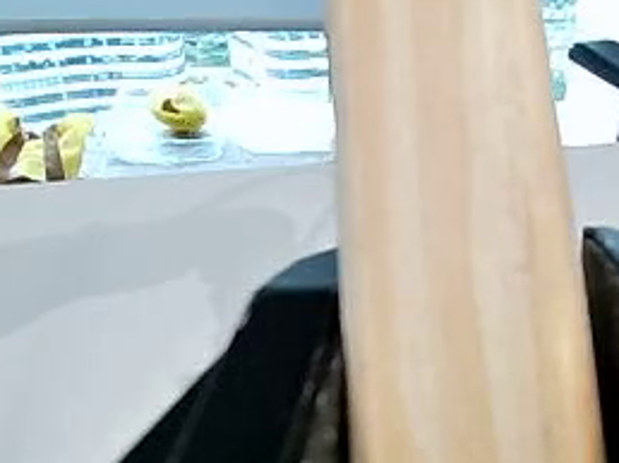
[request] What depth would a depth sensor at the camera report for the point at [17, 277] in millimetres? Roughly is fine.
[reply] 496
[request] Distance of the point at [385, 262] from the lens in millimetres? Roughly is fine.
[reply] 72
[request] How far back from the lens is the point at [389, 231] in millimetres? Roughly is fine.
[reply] 72
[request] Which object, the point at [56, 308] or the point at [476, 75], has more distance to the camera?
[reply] point at [56, 308]
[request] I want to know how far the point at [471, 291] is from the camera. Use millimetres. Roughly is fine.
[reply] 69
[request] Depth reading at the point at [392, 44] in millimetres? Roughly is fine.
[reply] 78
